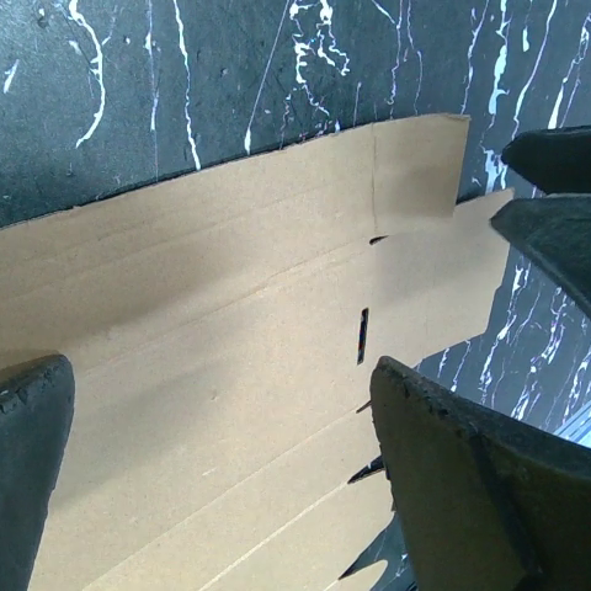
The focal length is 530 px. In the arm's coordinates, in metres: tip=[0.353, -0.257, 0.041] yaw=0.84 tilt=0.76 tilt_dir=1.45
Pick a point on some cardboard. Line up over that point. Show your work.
Cardboard: pixel (198, 283)
Spot straight below the gripper: (167, 327)
Gap right in the image ≈ 0.012 m
Gap up in the image ≈ 0.012 m
Image right, in the arm's axes = (cos(yaw), sin(yaw)) = (cos(0.84), sin(0.84)) = (0.667, 0.745)
Image up, in the arm's axes = (-sin(yaw), cos(yaw)) = (-0.745, 0.667)
Move = gap right × image right + gap up × image up = 0.012 × (0.667, 0.745) + 0.012 × (-0.745, 0.667) = (-0.001, 0.017) m
Goal = tip + move = (0.353, -0.257) + (-0.001, 0.017) = (0.352, -0.240) m
Distance to move = √((-0.001)² + 0.017²) = 0.017 m
Already lined up (within 0.02 m)? 0.017 < 0.02, so yes
